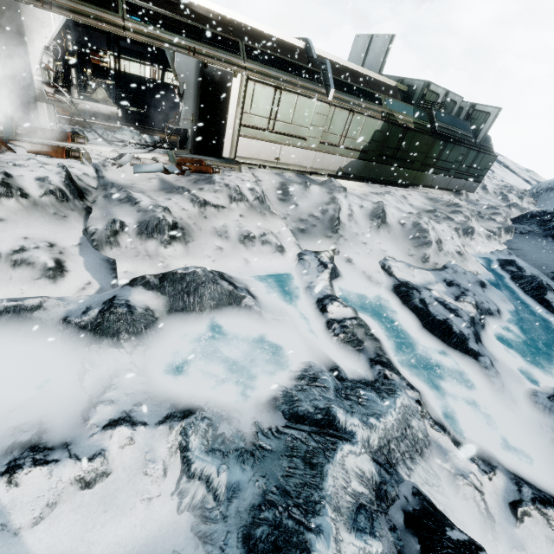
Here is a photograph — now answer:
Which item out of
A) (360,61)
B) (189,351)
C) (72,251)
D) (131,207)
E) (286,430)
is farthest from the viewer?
(360,61)

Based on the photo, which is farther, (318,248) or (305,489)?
(318,248)

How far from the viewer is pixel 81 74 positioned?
13391 mm

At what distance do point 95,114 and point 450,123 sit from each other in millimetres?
17572

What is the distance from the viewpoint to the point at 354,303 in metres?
7.20

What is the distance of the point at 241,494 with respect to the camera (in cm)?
298

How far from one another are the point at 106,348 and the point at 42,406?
96cm

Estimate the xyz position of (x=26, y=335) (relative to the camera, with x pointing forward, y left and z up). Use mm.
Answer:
(4086, 3696, -862)

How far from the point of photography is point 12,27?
631cm

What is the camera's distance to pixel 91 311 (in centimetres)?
442

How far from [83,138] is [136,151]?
1.33m

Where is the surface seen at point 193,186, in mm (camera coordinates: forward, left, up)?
(7867, 2372, 2569)

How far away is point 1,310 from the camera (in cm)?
410

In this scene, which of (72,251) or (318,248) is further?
(318,248)

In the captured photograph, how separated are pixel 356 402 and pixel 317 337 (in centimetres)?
183

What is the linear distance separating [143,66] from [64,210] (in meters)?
13.0

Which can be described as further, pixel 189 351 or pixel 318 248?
pixel 318 248

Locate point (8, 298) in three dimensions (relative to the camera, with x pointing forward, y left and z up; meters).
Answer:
(4.32, 4.19, -0.33)

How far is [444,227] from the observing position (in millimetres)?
11539

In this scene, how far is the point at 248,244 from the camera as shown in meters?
7.20

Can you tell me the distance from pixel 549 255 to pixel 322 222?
12.8m

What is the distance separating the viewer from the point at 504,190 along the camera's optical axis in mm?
25047

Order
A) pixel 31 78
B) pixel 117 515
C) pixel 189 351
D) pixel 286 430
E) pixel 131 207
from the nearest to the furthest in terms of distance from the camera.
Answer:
1. pixel 117 515
2. pixel 286 430
3. pixel 189 351
4. pixel 131 207
5. pixel 31 78
